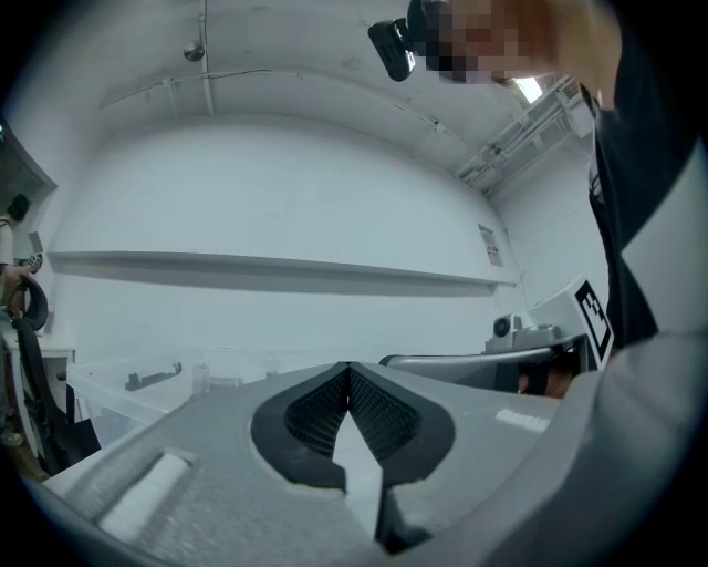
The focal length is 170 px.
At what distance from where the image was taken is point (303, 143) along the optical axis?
3.935 ft

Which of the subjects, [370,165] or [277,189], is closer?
[277,189]

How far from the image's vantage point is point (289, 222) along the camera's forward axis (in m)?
0.97

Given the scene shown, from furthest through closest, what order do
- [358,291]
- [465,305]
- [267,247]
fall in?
1. [465,305]
2. [358,291]
3. [267,247]

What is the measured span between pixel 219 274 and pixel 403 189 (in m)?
1.63

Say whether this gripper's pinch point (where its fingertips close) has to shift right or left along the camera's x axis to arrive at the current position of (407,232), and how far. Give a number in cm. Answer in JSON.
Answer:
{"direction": "right", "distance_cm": 44.4}

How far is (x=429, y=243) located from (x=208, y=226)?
1623mm

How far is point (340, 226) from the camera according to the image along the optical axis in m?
1.08

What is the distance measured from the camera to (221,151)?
928 mm

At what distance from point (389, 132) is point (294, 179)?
138.0cm

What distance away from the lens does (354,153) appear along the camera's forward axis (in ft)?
4.47

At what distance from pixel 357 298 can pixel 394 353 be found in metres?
0.48

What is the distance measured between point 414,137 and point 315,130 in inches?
45.59

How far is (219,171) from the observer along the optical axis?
35.06 inches

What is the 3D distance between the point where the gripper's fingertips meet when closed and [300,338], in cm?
93.9

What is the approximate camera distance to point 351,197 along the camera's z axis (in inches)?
46.74

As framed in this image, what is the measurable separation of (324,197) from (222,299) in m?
0.94

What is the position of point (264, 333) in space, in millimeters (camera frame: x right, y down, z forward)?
(-505, 316, 885)

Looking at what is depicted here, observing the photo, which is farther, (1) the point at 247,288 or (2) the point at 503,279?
(2) the point at 503,279

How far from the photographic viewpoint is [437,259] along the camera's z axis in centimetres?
132.5

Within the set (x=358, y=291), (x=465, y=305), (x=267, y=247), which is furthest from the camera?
(x=465, y=305)

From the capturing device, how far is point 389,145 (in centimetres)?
162.3

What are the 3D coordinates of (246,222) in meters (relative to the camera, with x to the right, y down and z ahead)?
(-0.634, -0.346, 0.878)

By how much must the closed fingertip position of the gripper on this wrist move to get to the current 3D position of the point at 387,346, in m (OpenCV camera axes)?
(0.245, 0.415, 1.007)

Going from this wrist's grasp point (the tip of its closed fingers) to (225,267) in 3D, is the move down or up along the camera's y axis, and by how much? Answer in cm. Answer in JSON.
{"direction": "up", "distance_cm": 13.0}

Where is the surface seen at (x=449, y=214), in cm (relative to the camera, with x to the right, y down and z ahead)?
(106.9, -71.5, 160.5)

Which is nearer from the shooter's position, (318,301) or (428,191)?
(318,301)
